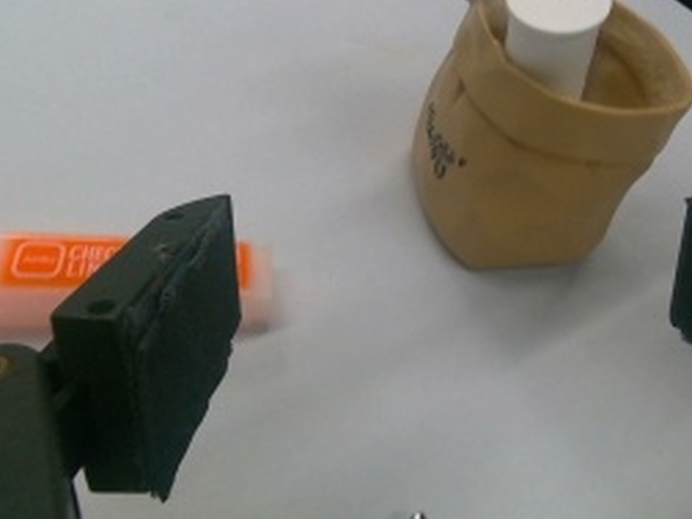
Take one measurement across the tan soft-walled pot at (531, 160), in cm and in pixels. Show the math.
Actual span: about 7.3 cm
Opposite edges: (441, 66), (626, 190)
Apparent span = sqrt((626 - 441)^2 + (190 - 66)^2) = 223 px
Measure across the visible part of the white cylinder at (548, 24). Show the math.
Actual span: about 2.3 cm
Opposite edges: (509, 10), (594, 40)
Apparent span = sqrt((594 - 509)^2 + (40 - 10)^2) = 90 px
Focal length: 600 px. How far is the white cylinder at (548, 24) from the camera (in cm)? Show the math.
Depth = focal length * actual span / apparent span = 600 * 2.3 / 90 = 15.3 cm
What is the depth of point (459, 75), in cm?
18.9
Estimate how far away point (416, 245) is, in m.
0.22
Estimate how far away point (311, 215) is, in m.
0.22
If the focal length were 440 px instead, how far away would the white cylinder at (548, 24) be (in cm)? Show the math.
Depth = focal length * actual span / apparent span = 440 * 2.3 / 90 = 11.2 cm
